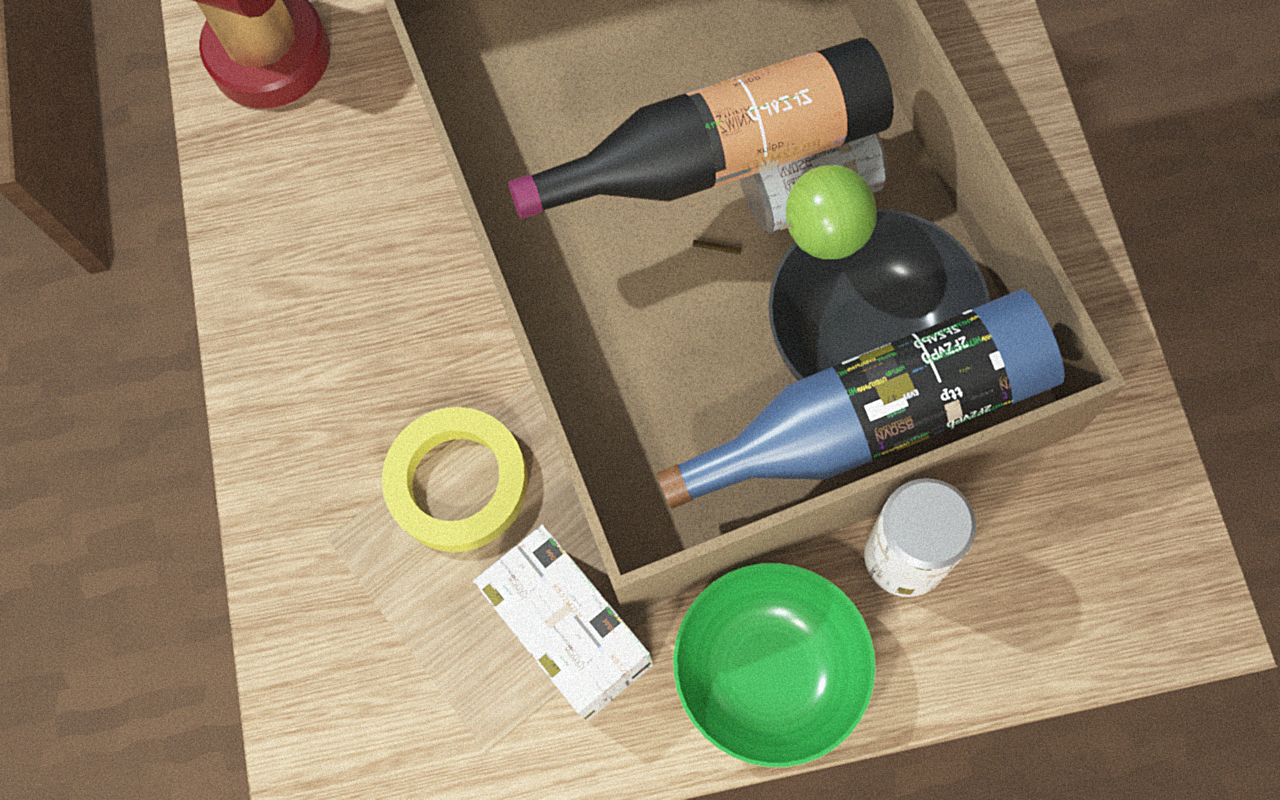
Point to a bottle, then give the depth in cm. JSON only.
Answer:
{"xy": [726, 131], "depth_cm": 99.7}

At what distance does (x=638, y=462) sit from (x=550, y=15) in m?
0.436

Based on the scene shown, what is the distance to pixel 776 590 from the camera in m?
1.025

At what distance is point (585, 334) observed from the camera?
1116 mm

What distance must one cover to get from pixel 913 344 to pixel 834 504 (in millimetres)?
130

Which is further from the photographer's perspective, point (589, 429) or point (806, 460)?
point (589, 429)

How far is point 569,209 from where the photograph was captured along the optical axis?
115.3 cm

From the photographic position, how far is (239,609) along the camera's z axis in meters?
1.062

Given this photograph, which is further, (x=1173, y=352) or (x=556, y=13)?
(x=1173, y=352)

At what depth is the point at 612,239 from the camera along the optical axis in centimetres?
114.2

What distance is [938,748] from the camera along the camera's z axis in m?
1.837

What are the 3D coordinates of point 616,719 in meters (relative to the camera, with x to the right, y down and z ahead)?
(-0.018, 0.247, 1.020)

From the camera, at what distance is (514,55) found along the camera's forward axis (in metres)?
1.205

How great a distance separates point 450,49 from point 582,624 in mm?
560

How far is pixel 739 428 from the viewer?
1.084 meters

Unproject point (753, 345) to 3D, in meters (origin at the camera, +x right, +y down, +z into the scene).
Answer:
(0.095, -0.046, 1.106)

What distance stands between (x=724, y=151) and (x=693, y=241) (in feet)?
0.466

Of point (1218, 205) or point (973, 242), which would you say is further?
point (1218, 205)
